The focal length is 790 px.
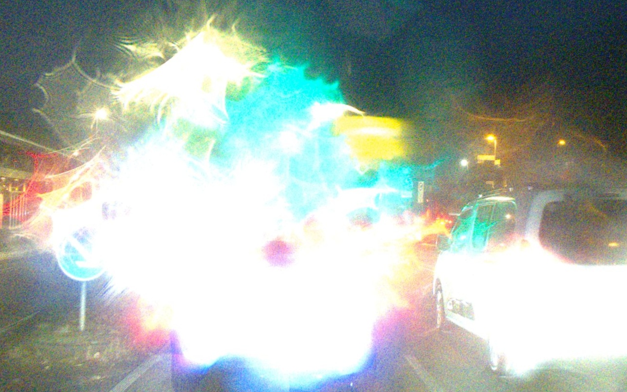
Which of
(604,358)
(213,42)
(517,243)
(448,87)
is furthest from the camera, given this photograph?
(448,87)

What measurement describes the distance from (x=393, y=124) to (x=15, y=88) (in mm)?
35917

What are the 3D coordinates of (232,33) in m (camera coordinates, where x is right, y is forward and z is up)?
(-0.62, 6.05, 1.18)

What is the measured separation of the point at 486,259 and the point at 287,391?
11.3ft

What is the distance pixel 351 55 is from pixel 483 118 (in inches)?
308

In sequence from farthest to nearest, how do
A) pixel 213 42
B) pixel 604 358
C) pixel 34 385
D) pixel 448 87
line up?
pixel 448 87 > pixel 213 42 > pixel 34 385 > pixel 604 358

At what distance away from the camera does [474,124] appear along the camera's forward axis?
42.3 meters

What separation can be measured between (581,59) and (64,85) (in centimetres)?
557

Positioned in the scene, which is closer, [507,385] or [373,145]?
[507,385]

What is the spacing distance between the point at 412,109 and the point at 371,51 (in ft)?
12.2

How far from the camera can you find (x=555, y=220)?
6.97 m

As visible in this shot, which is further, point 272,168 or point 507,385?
point 507,385

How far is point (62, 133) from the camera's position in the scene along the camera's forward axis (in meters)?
8.84

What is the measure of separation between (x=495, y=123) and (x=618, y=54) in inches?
1406

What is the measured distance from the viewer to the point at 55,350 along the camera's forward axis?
27.5 feet

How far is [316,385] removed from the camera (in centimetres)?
597

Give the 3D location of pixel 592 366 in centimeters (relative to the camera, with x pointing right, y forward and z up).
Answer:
(242, 684, -141)

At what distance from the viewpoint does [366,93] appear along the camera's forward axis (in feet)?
142

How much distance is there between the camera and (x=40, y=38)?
343 inches

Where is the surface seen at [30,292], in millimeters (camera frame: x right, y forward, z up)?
(-3106, 8661, -1005)

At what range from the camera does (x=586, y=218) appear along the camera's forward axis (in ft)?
22.8

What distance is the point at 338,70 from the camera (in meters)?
43.3

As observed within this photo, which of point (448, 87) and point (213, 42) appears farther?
point (448, 87)
